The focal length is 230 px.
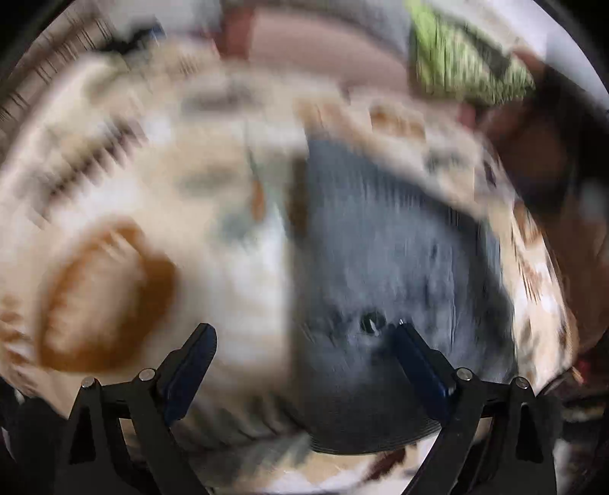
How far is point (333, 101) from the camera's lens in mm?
330

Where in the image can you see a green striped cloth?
(464,61)

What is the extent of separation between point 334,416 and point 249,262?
11.0 cm

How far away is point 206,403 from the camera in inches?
4.29

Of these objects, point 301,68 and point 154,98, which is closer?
point 154,98

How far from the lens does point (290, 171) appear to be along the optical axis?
0.693 ft

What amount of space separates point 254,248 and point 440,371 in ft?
0.450

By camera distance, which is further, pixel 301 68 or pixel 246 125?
pixel 301 68

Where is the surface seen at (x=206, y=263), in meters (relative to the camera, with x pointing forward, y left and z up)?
(0.149, 0.065, -0.002)

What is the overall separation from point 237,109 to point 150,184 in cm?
16.2

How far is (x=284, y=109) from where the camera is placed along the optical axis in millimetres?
273

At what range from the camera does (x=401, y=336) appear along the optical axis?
10.0 cm

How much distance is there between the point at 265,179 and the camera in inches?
7.81

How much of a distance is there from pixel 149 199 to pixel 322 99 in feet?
1.035

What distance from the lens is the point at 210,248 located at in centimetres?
15.5

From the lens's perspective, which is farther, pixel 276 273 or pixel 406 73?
pixel 406 73

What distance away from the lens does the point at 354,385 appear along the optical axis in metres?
0.104

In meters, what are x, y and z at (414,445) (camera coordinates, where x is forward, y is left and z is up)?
(0.124, -0.086, -0.143)

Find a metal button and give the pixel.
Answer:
(372,324)
